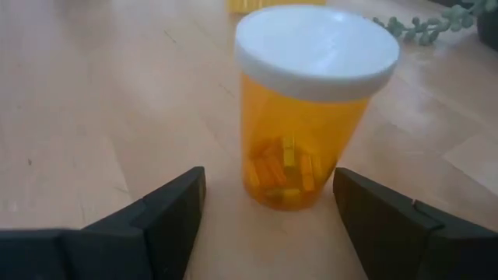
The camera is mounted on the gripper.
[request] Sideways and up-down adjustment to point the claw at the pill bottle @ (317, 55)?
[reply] Right by 7 mm, then up by 53 mm
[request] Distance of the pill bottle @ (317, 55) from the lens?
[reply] 61 mm
